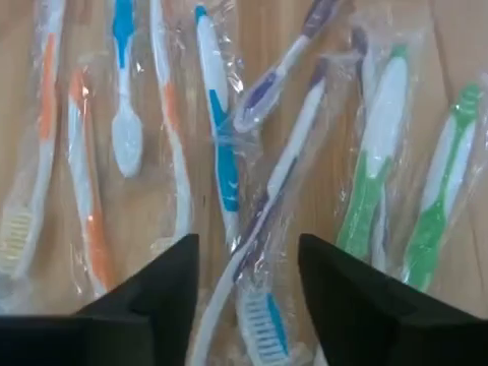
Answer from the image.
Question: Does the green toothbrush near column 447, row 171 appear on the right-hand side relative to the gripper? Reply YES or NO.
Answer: YES

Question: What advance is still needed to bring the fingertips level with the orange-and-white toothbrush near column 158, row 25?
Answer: roughly 4.5 in

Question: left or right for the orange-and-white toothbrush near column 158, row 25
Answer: left

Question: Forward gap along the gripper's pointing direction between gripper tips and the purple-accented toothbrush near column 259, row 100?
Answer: roughly 3.2 in

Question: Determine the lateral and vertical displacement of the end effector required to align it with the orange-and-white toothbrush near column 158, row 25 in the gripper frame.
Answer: left 1.9 in, up 3.1 in

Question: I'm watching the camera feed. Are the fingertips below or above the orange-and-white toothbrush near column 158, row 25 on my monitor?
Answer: below

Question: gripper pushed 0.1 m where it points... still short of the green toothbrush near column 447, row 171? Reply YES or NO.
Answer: NO

